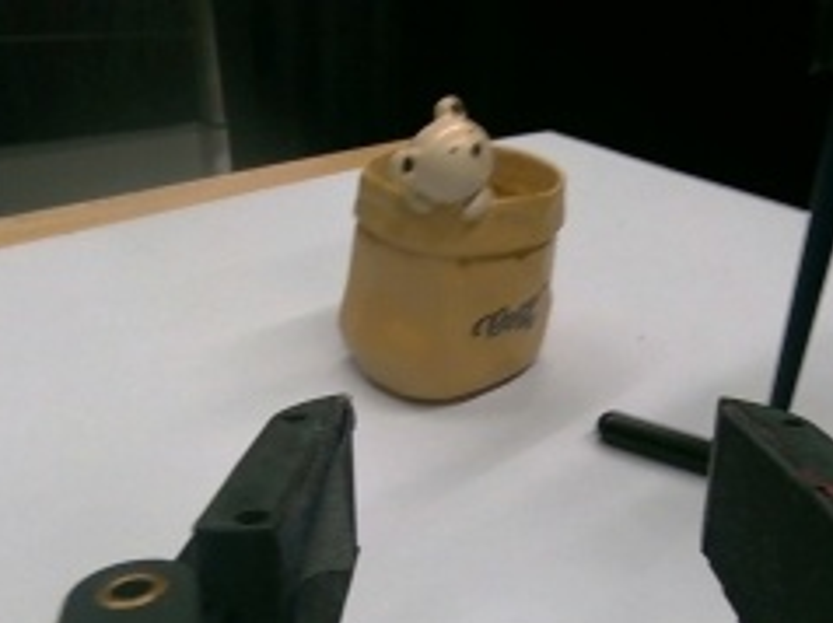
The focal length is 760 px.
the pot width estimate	7.3 centimeters
